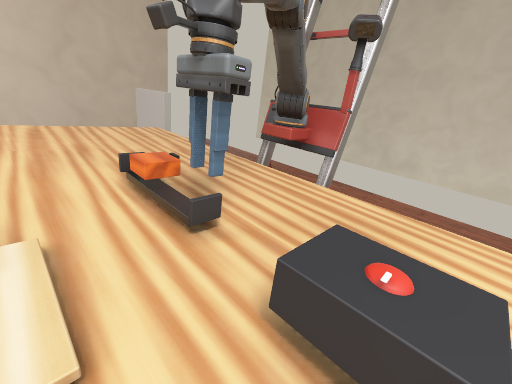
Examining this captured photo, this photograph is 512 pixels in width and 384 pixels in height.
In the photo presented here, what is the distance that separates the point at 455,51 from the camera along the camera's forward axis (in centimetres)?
367.7

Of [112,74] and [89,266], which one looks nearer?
[89,266]

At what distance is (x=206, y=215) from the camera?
1.313 feet

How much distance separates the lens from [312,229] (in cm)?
47.5

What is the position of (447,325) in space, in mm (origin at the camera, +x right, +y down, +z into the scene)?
(136, 95, 172)

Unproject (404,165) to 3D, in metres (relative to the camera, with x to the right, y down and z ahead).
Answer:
(2.711, -0.484, 4.410)

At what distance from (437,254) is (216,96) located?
47.5 cm

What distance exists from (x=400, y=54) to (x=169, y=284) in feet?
17.32

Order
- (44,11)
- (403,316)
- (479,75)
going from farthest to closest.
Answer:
(479,75), (44,11), (403,316)

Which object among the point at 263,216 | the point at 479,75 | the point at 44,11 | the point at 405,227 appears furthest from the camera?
the point at 479,75

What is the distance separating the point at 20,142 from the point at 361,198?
10.033 ft

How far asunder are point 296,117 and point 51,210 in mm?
901

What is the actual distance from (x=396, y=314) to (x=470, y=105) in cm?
490.8

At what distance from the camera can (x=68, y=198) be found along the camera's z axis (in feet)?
1.54

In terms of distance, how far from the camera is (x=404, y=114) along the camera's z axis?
427.4 cm

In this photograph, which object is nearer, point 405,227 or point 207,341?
point 207,341

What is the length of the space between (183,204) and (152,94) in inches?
59.55

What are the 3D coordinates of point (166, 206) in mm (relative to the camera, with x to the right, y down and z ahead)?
(-168, 27, 452)

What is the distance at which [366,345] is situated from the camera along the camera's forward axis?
17.4cm

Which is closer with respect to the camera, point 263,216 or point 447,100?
point 263,216

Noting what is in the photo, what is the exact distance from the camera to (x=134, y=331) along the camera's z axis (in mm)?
234

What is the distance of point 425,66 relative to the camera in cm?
395.7

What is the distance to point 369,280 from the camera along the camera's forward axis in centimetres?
20.8
